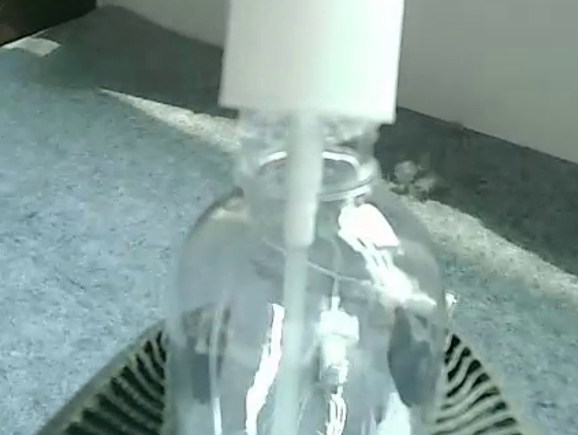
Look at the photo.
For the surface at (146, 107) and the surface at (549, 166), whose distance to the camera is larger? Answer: The surface at (146, 107)
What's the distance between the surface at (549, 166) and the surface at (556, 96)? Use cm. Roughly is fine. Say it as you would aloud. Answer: Five centimetres
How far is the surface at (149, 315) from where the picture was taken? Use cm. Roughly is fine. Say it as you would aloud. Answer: Thirty-six centimetres
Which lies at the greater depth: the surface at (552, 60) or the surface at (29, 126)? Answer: The surface at (29, 126)
